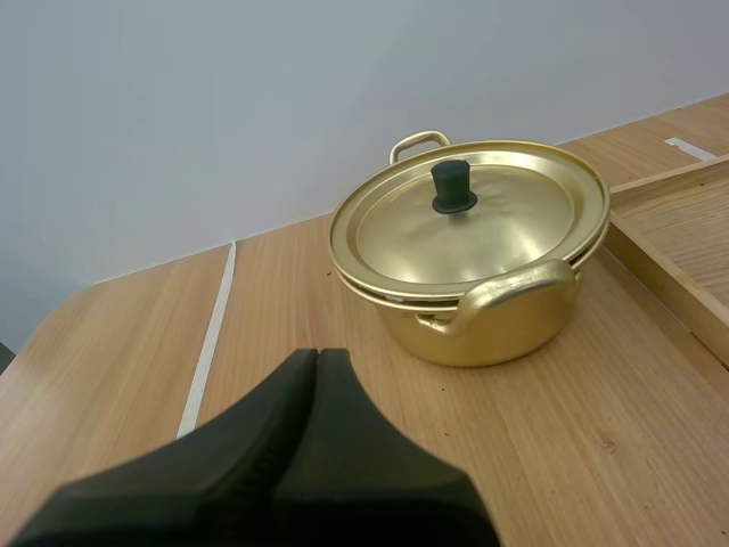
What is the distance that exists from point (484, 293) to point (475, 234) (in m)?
0.070

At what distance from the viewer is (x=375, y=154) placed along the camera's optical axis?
464 mm

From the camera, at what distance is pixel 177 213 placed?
0.478 m

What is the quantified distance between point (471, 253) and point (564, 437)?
105mm

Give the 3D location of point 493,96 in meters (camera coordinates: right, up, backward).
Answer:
(0.122, 0.177, -0.443)

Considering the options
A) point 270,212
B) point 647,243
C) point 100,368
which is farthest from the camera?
point 270,212

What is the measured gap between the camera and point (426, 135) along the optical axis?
363 millimetres

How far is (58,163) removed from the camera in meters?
0.434

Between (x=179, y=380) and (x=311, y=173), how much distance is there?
24.3 cm

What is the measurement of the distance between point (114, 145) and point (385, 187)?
28.7 cm

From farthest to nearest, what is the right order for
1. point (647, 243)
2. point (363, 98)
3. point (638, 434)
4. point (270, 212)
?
point (270, 212) > point (363, 98) > point (647, 243) > point (638, 434)

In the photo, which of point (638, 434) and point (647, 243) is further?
point (647, 243)

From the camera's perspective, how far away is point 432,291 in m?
0.223

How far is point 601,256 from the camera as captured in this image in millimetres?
327

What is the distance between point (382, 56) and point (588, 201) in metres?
0.251

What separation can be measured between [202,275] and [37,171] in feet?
0.617

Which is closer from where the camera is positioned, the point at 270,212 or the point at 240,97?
the point at 240,97

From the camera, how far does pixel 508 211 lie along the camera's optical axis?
264mm

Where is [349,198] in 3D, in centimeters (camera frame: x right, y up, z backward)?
(-1.7, 5.3, -32.0)

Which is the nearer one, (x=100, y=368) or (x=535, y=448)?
(x=535, y=448)

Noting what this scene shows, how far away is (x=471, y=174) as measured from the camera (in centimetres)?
30.9

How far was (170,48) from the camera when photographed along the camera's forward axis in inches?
15.29

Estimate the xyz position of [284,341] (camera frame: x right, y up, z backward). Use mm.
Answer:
(-69, -54, -344)
